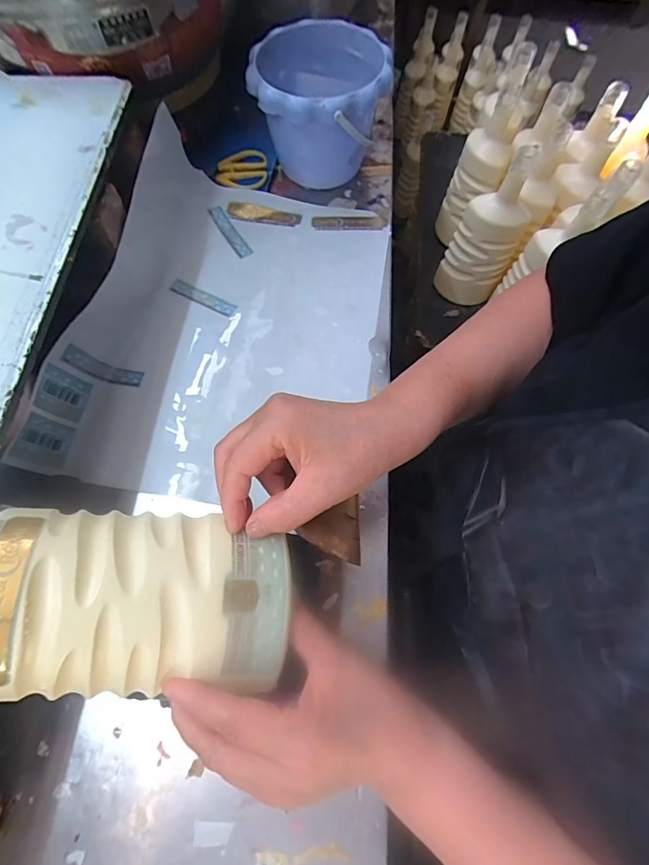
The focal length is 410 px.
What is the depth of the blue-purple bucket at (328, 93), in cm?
49.2
